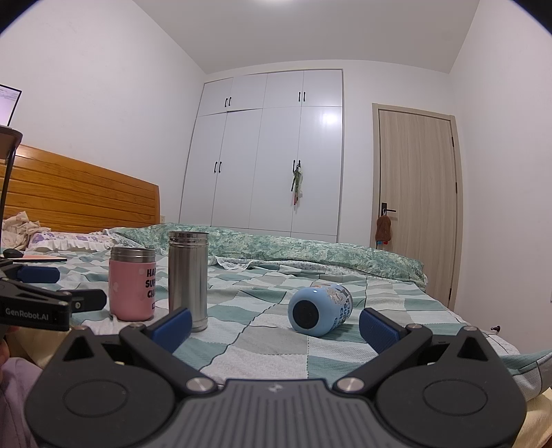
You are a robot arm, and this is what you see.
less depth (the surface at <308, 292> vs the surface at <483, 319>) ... the surface at <308, 292>
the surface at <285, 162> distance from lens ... 2.48 m
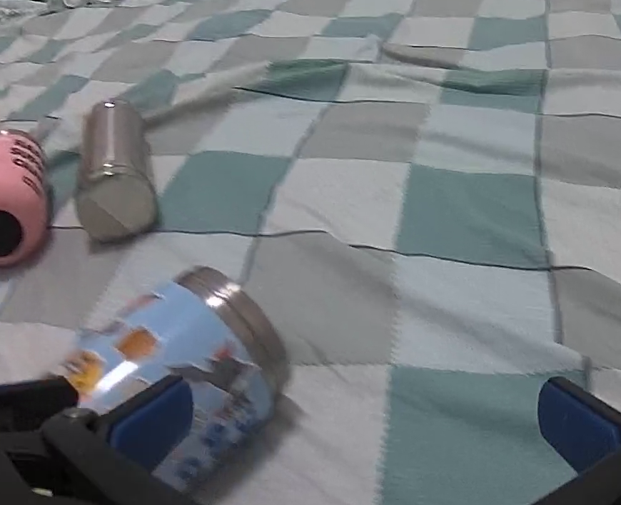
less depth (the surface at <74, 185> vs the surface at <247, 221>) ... the surface at <247, 221>
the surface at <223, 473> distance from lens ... 0.24 m
